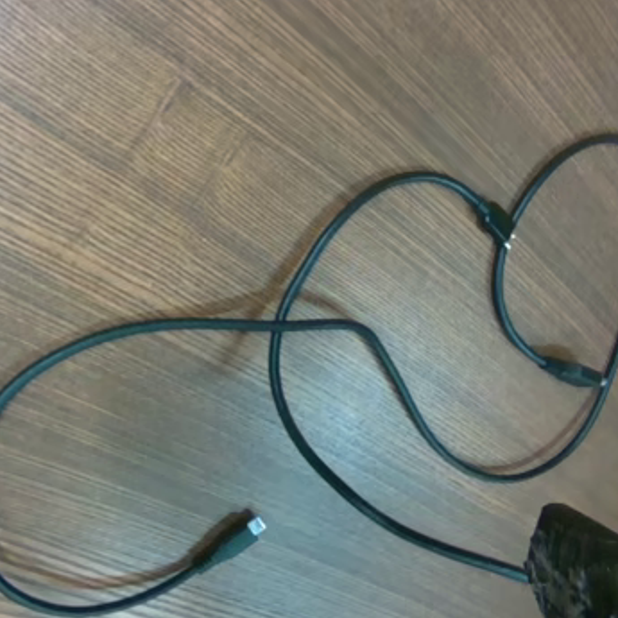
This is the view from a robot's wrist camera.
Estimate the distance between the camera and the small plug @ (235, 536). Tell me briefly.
Close to 32.8 centimetres.
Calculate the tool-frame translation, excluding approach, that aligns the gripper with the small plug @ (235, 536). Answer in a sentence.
It needs 1.5 centimetres to the left and 18.1 centimetres down.
